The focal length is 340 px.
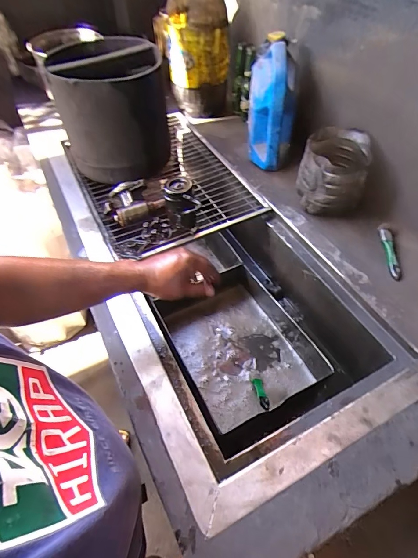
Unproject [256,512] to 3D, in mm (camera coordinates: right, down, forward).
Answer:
(66, 328, 482)

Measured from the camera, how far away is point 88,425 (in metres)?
0.372

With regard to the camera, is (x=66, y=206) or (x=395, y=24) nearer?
(x=395, y=24)

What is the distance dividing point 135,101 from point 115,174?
0.634 feet

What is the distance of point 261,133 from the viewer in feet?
3.064

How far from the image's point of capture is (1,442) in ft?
0.847

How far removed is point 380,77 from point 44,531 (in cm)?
93.7

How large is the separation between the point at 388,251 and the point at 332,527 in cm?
55.4

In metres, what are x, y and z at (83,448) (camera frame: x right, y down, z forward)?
(-0.123, 0.166, 0.336)

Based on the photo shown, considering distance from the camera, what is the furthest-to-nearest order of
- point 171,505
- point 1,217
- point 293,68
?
point 1,217 → point 293,68 → point 171,505

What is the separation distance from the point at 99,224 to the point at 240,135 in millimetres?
554

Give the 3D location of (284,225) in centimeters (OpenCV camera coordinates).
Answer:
(19.4, -13.8, 87.9)

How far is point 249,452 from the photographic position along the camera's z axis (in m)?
0.562

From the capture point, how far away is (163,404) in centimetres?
57.9

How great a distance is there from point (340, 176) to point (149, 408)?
0.618 meters

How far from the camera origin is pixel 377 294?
0.720 m

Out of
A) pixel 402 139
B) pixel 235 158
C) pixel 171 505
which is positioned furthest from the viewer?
pixel 235 158

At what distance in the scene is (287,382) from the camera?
771 millimetres

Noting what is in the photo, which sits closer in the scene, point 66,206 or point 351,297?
point 351,297

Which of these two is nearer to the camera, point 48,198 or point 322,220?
point 322,220

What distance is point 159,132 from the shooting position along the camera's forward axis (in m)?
0.906

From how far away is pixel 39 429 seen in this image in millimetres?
301

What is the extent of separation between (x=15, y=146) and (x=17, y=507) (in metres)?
1.478
